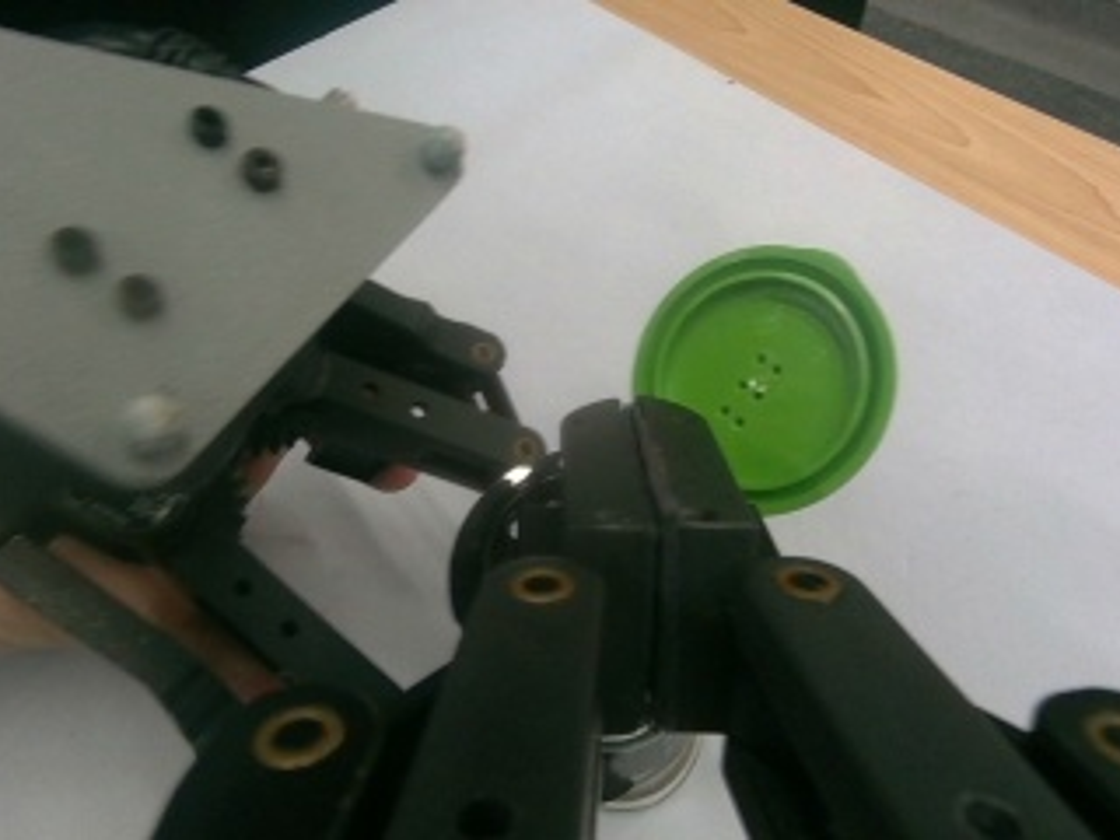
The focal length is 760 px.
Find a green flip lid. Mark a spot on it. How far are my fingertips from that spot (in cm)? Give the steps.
Where the fingertips would meet: pixel (618, 463), depth: about 11.2 cm
Green flip lid: pixel (771, 376), depth: about 12.1 cm
Forward = object depth - fingertip depth = 12.1 - 11.2 = 0.9 cm
Right of the fingertips: about 2.5 cm
Down from the fingertips: about -1.3 cm
Total distance = sqrt(forward^2 + right^2 + down^2) = sqrt(0.9^2 + 2.5^2 + (-1.3)^2) = 3.0 cm
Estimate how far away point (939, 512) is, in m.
0.221
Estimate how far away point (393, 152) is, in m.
0.081
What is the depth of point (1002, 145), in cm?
33.9
